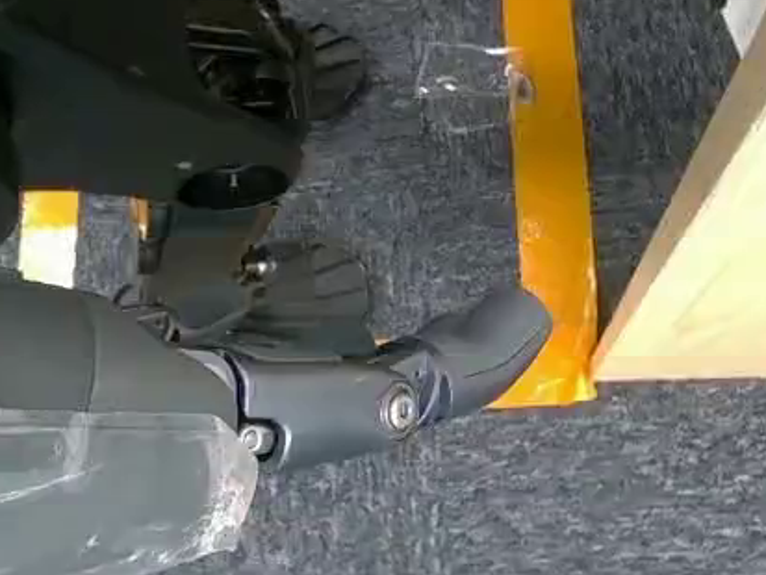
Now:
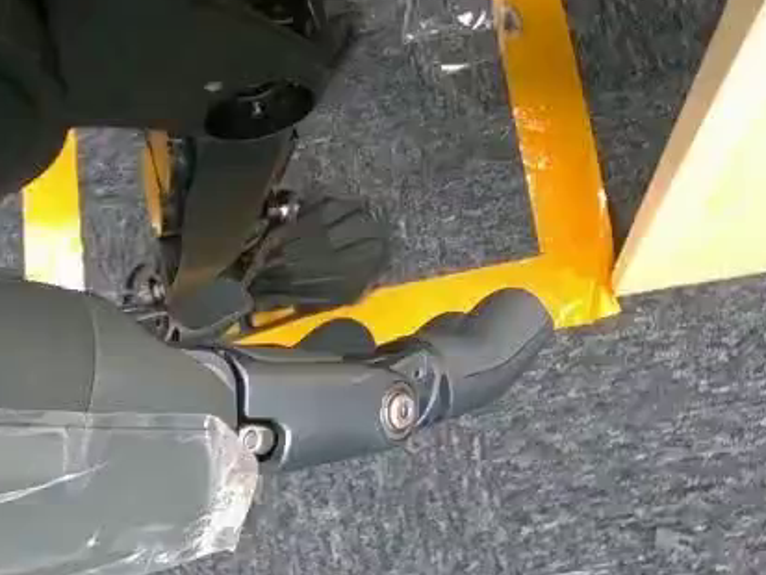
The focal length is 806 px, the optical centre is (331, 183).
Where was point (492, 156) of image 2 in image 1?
[488, 223]
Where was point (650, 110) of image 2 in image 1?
[651, 197]
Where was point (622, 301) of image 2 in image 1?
[599, 386]
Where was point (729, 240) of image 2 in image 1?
[705, 352]
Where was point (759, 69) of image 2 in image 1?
[712, 240]
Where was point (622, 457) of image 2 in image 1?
[578, 545]
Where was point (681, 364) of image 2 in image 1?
[649, 460]
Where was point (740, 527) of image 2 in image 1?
out of view
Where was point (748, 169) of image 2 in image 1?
[714, 307]
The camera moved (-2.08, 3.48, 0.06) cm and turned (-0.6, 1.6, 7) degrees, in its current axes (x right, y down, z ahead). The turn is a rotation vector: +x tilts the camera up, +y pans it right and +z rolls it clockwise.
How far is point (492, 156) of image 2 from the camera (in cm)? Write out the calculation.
In image 1: (488, 223)
Lens distortion: small
Corrected for the turn = (488, 223) rotated by (0.6, -1.6, -7) degrees = (468, 196)
Shift in y = 196 - 156 = 40 px
Pixels from centre = 196 - 183 = 13 px
Depth = (focal length * move down - pixels from centre * move ahead) / shift = (806 * 3.48 - 13 * 0.06) / 40 = (2804.88 - 0.78) / 40 = 2804.1 / 40 = 70.1 cm
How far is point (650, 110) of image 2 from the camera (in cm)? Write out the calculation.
In image 1: (651, 197)
Lens distortion: small
Corrected for the turn = (651, 197) rotated by (0.6, -1.6, -7) degrees = (624, 151)
Shift in y = 151 - 110 = 41 px
Pixels from centre = 151 - 183 = -32 px
Depth = (focal length * move down - pixels from centre * move ahead) / shift = (806 * 3.48 - (-32) * 0.06) / 41 = (2804.88 - (-1.92)) / 41 = 2806.8 / 41 = 68.5 cm
